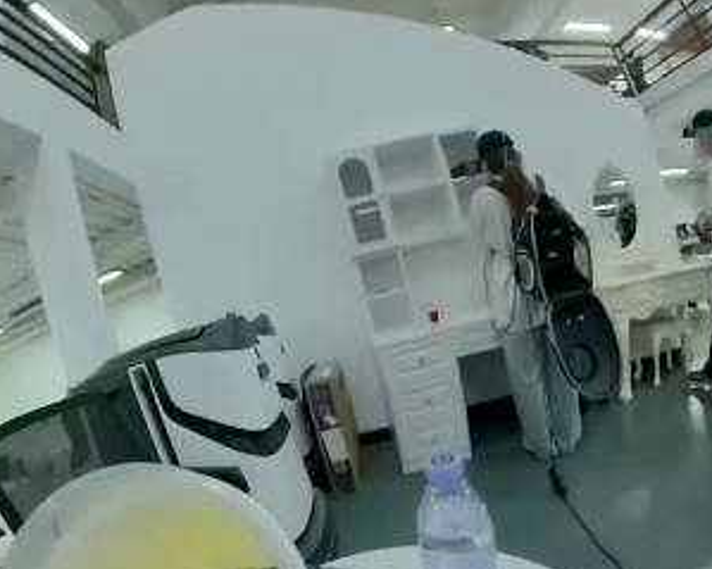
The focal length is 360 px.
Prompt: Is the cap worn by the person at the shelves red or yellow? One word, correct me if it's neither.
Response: Black

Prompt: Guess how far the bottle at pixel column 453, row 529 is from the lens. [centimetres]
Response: Somewhere near 24.4 cm.

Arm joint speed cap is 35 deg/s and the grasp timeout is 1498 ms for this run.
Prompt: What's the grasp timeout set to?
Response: The grasp timeout is 1498 ms.

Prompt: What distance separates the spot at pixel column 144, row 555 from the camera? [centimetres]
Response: 8.8 cm from the camera.

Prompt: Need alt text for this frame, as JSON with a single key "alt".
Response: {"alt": "Person with a backpack standing at a shelving unit in a large indoor space, with a plastic bottle in the foreground"}

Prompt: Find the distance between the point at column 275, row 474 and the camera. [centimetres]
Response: 105.6 cm, roughly.

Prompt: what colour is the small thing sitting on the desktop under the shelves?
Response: Red

